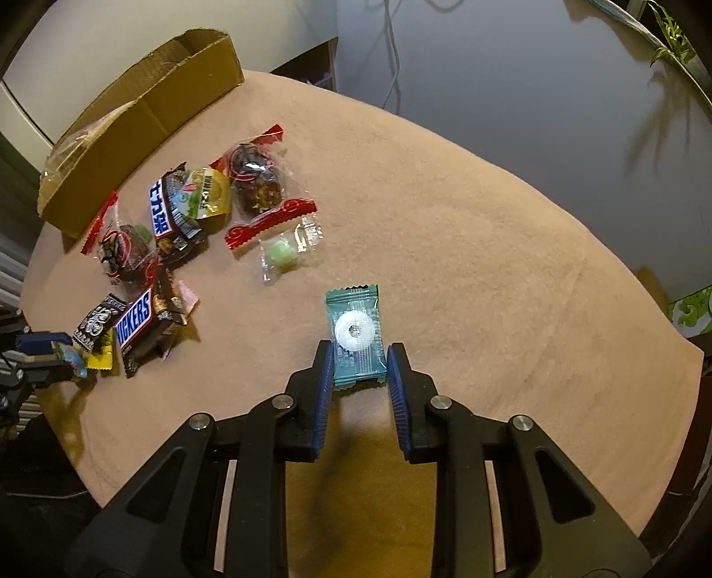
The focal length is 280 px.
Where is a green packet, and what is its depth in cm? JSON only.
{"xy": [352, 307], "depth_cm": 12.2}
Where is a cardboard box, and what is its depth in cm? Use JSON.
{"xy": [171, 105], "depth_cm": 16.8}
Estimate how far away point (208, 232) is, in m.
0.157
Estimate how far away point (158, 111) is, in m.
0.161
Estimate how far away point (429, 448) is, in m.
0.063
